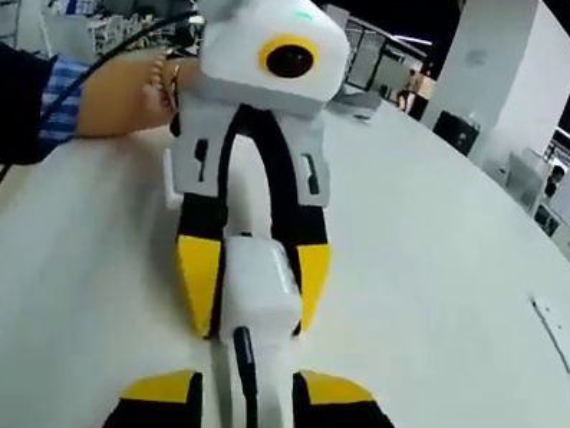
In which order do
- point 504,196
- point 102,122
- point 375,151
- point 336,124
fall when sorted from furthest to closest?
1. point 504,196
2. point 336,124
3. point 375,151
4. point 102,122

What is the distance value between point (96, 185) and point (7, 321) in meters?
0.136

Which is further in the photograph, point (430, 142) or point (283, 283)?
point (430, 142)

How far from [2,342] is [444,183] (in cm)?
68.3

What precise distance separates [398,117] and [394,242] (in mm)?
1178

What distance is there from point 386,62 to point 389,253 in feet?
22.391

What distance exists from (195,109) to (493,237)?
0.499 m

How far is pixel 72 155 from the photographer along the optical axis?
0.232m

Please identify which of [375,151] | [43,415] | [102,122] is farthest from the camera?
[375,151]

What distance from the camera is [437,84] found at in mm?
3022

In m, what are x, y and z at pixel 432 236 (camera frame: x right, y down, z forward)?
(0.178, 0.023, 0.331)

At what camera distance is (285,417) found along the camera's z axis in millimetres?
116

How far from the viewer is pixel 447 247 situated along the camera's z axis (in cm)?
32.1

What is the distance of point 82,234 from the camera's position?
0.534 ft

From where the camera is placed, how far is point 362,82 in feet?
20.691

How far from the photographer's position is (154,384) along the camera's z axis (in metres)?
0.083

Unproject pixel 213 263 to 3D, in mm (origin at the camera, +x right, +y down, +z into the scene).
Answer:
(-33, 23, 137)

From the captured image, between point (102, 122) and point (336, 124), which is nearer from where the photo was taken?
point (102, 122)

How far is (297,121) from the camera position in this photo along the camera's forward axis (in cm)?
18.0

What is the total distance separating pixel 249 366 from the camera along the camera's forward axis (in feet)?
0.366

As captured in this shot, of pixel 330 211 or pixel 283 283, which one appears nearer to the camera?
pixel 283 283

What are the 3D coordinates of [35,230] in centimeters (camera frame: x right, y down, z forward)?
(-16.2, 0.7, 14.8)

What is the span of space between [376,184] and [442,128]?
2.726 metres
